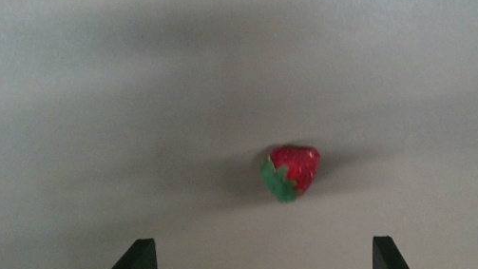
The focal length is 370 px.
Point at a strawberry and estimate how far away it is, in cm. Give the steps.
Position in the image: (290, 165)
Edges: (270, 190), (312, 147)
Apparent size = sqrt((312 - 270)**2 + (190 - 147)**2) = 60 px
Real size ~ 3.6 cm
Depth = focal length * real size / apparent size = 370 * 3.6 / 60 = 22.2 cm
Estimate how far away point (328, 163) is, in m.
0.23
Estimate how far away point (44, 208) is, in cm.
23.8
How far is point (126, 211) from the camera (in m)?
0.24
